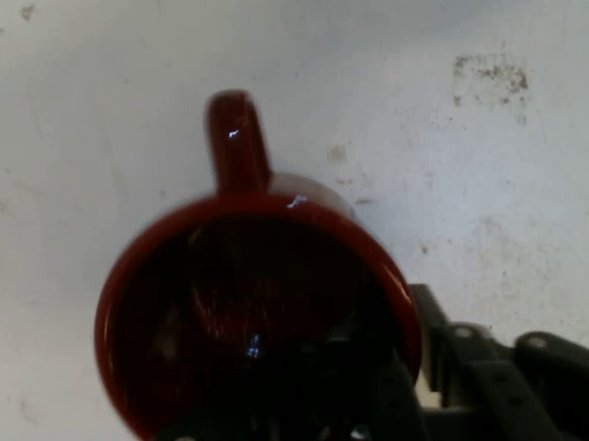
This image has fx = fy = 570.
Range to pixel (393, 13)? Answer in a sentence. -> The image puts pixel (393, 13) at a depth of 10.8 in.
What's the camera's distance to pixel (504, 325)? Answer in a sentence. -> Pixel (504, 325) appears at a camera distance of 10.0 in.
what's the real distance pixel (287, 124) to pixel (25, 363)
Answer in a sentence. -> Pixel (287, 124) and pixel (25, 363) are 6.7 in apart.
